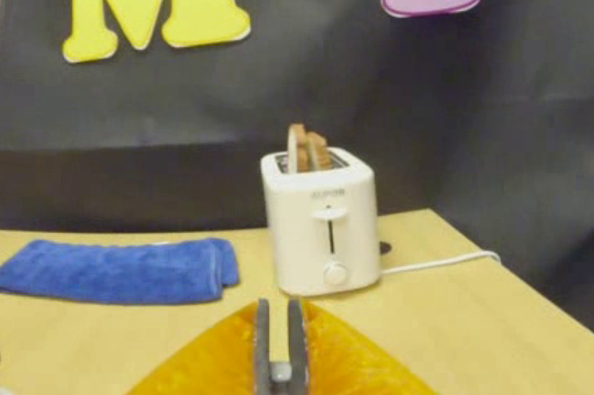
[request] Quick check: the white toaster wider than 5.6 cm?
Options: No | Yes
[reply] Yes
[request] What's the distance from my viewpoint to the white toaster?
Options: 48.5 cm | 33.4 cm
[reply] 48.5 cm
